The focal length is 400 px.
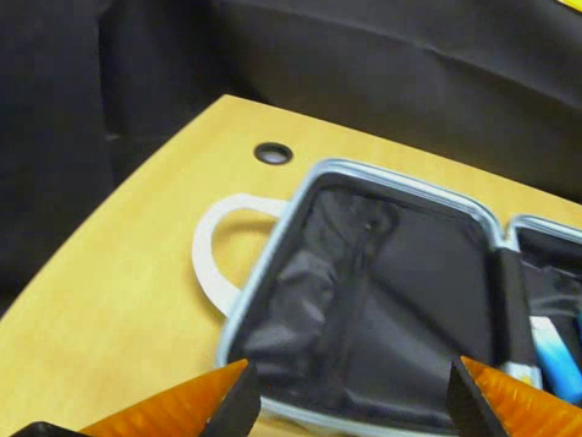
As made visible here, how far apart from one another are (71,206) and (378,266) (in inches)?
23.24

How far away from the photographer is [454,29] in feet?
1.434

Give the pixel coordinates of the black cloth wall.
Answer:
(72, 7)

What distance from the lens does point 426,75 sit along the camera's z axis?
496 millimetres

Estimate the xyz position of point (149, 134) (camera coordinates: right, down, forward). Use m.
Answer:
(-0.274, -0.176, 0.691)

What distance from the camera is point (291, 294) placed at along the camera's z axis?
29.1 centimetres

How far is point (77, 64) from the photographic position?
510mm

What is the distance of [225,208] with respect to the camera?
1.069ft

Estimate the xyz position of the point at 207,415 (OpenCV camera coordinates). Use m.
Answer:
(-0.028, 0.068, 0.103)

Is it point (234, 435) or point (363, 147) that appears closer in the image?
point (234, 435)

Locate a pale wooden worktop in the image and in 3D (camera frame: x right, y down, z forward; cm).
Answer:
[98, 338], at (-15.6, 10.6, 26.7)

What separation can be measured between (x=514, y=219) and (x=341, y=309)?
0.231m

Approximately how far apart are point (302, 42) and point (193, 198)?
12.08 inches

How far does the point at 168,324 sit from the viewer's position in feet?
0.959

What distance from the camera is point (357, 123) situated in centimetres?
58.3

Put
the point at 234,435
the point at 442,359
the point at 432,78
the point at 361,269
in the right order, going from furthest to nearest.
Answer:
the point at 432,78
the point at 361,269
the point at 442,359
the point at 234,435

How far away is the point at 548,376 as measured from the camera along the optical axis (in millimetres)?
273

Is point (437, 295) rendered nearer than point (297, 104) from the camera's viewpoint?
Yes

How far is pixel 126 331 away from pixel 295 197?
0.195 metres
